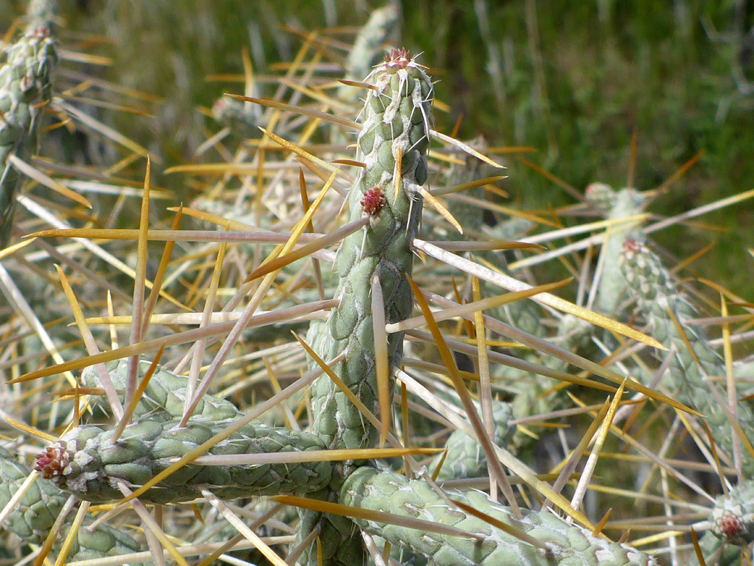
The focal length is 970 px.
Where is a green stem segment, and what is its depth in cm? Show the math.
Position in the image: (167, 444)
Opposite edges: (38, 460), (330, 464)
Apparent span = √((330 - 38)² + (464 - 460)²) = 292 px
Physical span ≈ 4.1 cm
Depth = focal length · physical span / apparent span = 970 · 4.1 / 292 = 13.6 cm
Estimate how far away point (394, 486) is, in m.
0.15
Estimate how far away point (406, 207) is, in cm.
14.3
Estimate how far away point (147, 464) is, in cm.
13.4
